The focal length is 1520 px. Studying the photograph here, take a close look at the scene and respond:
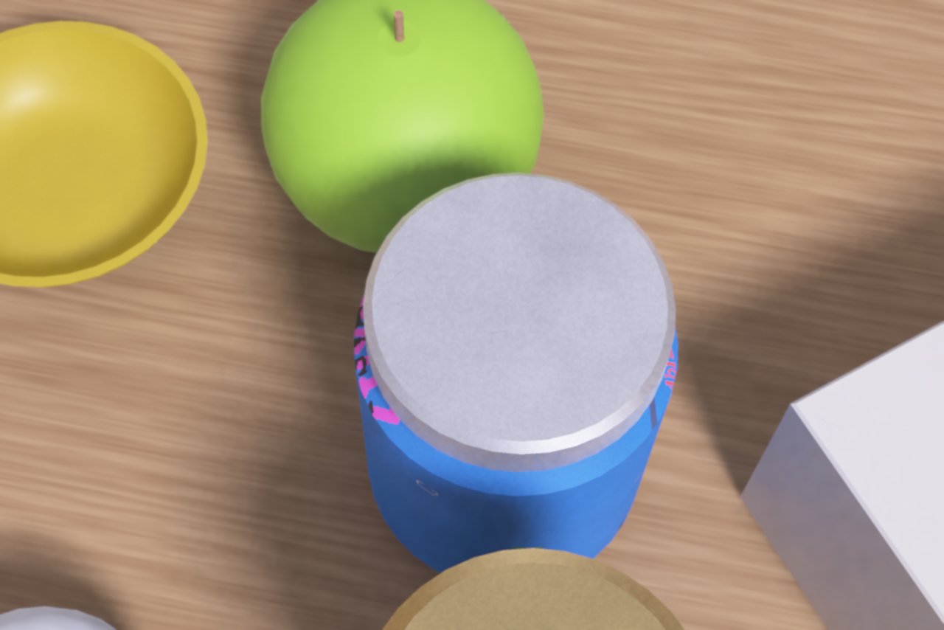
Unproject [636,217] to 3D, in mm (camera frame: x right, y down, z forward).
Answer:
(49, -29, 455)

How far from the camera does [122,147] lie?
457 mm

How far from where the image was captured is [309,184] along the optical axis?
403 millimetres

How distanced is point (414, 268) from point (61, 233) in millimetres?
155

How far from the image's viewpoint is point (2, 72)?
0.455 meters

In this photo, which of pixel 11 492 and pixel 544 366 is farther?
pixel 11 492

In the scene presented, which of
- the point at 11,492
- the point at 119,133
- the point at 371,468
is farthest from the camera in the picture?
the point at 119,133

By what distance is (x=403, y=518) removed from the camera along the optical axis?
38.2cm

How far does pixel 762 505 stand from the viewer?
15.89 inches

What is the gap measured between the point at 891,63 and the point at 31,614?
0.306 meters

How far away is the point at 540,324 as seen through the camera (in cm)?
32.8

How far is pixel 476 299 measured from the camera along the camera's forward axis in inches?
13.01

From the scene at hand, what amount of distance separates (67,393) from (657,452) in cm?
16.6

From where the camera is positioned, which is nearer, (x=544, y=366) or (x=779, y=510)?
(x=544, y=366)

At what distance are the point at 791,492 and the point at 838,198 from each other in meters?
0.116

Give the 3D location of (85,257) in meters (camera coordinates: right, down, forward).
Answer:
(-0.112, -0.016, 0.439)

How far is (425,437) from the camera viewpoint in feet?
1.072
